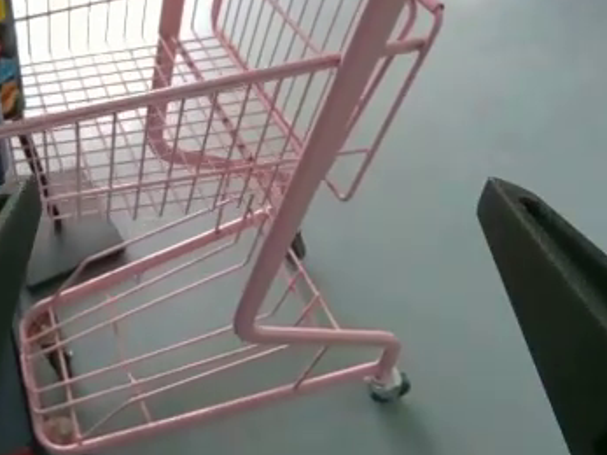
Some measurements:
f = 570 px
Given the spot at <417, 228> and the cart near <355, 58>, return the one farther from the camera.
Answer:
The spot at <417, 228>.
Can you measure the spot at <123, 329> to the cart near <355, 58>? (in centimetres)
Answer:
About 78.1cm apart.
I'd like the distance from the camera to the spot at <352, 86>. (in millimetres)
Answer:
About 456mm.
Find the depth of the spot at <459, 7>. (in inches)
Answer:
80.0in from the camera.
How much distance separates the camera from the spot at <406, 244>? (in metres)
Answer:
Close to 1.333m.
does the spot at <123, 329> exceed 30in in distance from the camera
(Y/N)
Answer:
Y.
